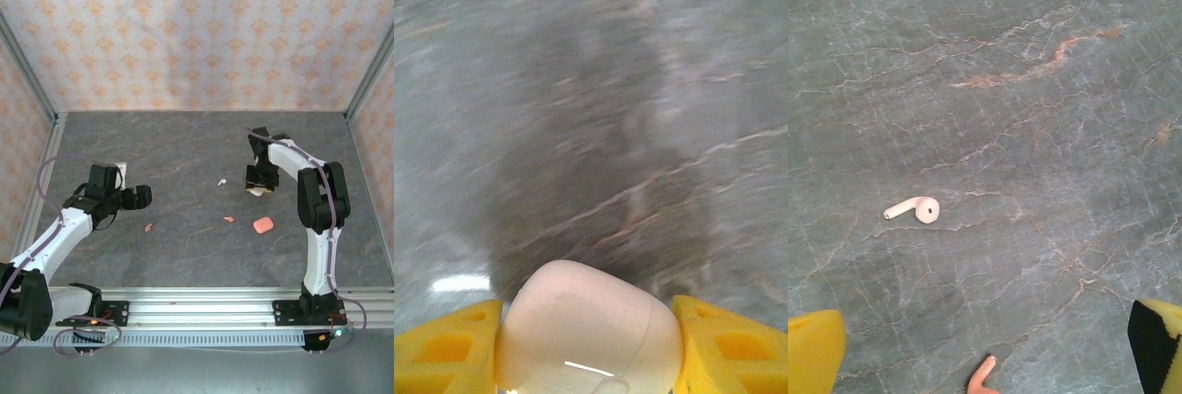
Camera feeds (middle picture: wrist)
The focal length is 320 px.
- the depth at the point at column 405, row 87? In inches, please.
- 3.1 inches, roughly.
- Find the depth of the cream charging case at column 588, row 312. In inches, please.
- The cream charging case at column 588, row 312 sits about 3.0 inches away.
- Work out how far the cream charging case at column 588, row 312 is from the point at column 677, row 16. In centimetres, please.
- It comes to 7.1 centimetres.
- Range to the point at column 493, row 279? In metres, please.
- The point at column 493, row 279 sits about 0.099 metres away.
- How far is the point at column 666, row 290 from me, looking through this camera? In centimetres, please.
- 9.9 centimetres, roughly.
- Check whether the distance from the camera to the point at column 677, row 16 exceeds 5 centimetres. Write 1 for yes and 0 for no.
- 1
